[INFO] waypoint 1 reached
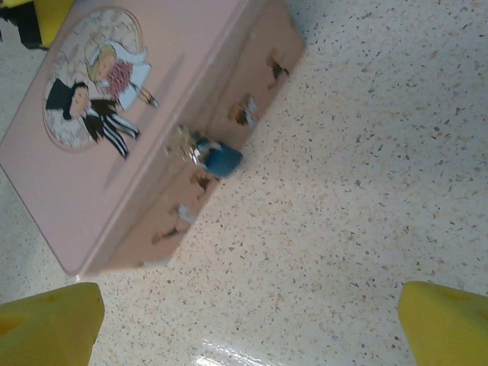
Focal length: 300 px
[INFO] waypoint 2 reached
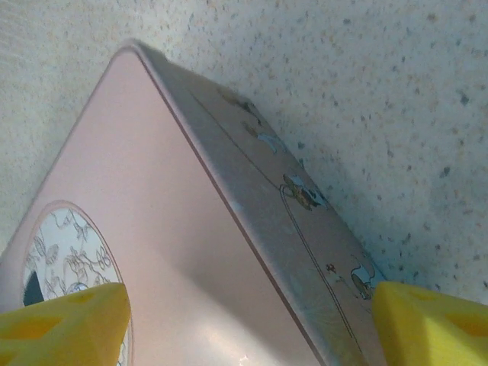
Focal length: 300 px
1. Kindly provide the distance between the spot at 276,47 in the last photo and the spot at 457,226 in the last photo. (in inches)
around 5.4 inches
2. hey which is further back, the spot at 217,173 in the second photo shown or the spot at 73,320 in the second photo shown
the spot at 217,173 in the second photo shown
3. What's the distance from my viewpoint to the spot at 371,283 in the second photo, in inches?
around 5.1 inches
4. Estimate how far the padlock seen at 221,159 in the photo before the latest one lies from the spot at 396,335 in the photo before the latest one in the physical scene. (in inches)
around 6.3 inches
